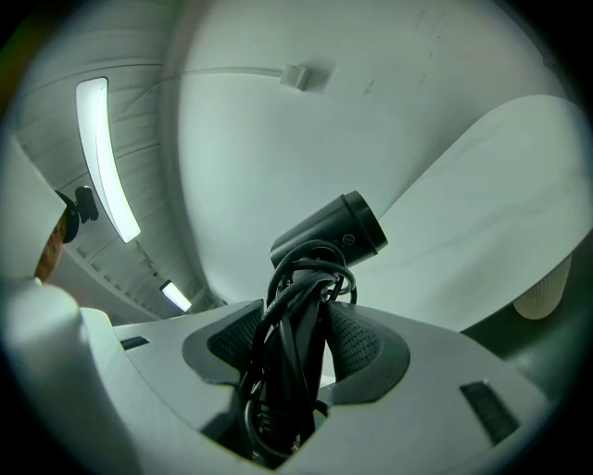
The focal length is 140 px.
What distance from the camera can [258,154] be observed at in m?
0.637

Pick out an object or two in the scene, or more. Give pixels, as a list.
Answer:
- table [500, 203]
- hair dryer [338, 233]

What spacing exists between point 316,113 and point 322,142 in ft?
0.388

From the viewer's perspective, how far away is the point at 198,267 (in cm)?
215.2

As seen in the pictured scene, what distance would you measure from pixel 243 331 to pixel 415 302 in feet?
1.035

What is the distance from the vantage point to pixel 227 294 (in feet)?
7.510

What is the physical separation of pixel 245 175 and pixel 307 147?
0.396 m

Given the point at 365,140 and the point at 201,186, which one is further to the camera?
the point at 201,186

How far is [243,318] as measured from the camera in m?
0.078

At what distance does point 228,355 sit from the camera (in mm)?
62

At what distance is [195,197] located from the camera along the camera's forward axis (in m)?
1.036

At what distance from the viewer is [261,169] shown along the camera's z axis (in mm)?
679

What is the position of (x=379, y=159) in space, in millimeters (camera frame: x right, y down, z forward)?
(318, -288, 450)

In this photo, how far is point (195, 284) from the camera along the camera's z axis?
2636 millimetres

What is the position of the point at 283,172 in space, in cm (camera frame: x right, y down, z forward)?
(-6.4, -30.4, 64.6)

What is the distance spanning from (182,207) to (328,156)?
1519mm

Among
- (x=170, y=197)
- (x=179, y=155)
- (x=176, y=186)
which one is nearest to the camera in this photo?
(x=179, y=155)

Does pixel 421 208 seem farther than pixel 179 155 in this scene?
No
